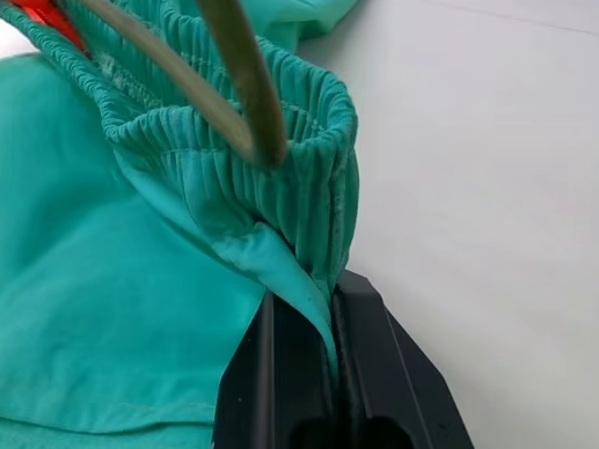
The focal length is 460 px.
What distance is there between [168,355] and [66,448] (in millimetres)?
27

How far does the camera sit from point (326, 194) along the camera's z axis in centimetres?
7.0

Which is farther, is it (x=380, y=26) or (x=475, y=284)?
(x=380, y=26)

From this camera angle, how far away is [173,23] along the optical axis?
0.108m

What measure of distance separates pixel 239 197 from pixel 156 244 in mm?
43

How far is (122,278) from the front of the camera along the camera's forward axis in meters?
0.106

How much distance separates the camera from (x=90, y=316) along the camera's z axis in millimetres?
101

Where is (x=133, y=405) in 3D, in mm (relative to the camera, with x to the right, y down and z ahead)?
(-34, 37, 90)

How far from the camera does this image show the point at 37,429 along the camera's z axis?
0.300 feet

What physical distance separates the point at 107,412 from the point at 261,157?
2.52 inches

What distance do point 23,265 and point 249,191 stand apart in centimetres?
7.6

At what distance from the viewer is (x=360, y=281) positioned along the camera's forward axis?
7.8 centimetres

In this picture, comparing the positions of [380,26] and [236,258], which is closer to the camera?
[236,258]

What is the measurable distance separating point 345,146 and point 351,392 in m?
0.035

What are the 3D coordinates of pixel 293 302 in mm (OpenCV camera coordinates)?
(-1, 12, 69)

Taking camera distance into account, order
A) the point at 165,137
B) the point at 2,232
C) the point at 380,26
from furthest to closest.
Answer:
the point at 380,26 > the point at 2,232 > the point at 165,137

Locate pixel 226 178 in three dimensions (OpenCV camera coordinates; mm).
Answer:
(-12, -8, 77)

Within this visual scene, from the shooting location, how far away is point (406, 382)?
0.206 feet

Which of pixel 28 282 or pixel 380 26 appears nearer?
pixel 28 282

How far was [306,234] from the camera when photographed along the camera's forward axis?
0.240 feet

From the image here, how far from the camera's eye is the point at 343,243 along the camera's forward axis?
7.7 centimetres

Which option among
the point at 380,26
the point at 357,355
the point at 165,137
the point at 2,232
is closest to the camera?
the point at 357,355
